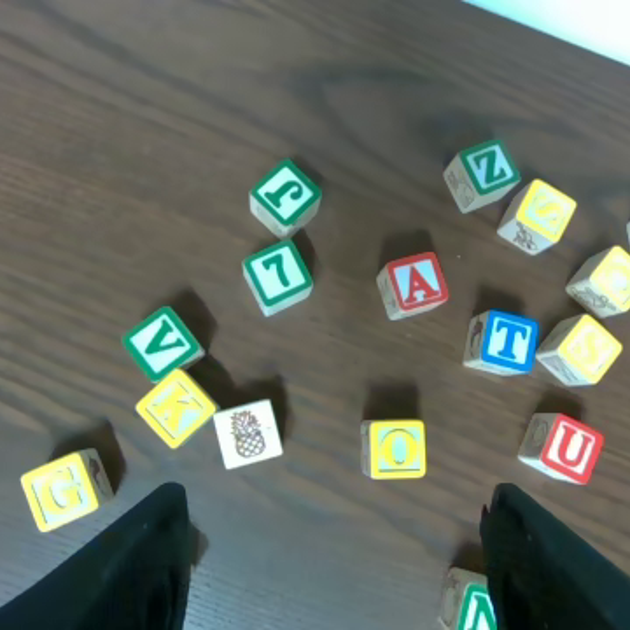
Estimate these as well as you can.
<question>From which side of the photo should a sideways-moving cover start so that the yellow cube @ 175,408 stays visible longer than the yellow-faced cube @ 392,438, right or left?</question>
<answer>right</answer>
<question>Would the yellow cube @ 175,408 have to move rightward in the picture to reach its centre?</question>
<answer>yes</answer>
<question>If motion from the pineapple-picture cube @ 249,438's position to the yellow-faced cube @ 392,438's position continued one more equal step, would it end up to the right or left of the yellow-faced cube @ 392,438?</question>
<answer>right</answer>
